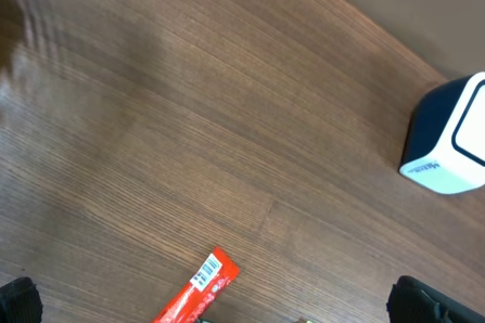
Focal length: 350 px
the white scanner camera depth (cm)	38.2
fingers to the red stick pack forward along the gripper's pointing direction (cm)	16.2
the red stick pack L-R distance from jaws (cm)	2.3 to the left
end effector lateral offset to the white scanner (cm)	27.3 to the right
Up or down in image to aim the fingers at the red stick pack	down
